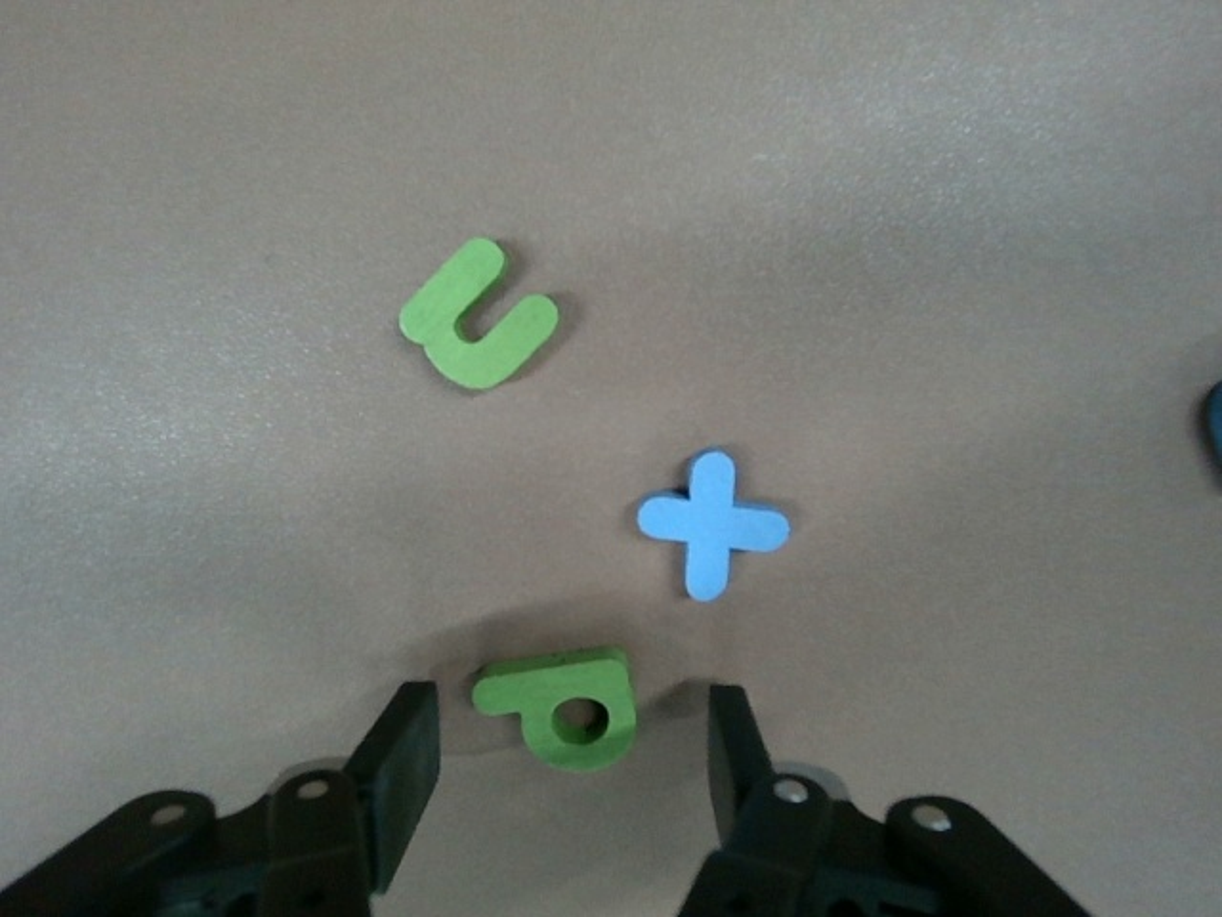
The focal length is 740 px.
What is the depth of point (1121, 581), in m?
0.156
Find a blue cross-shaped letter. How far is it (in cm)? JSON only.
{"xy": [718, 526], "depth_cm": 14.4}
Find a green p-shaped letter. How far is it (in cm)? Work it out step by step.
Location: (531, 688)
Endpoints: (547, 655), (563, 769)
Size in pixels = sqrt((563 - 547)^2 + (769 - 655)^2) = 115 px
Actual size ≈ 2.4 cm
Depth = focal length * actual size / size in pixels = 740 * 2.4 / 115 = 15.4 cm
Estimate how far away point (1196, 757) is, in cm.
16.3
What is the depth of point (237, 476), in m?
0.148
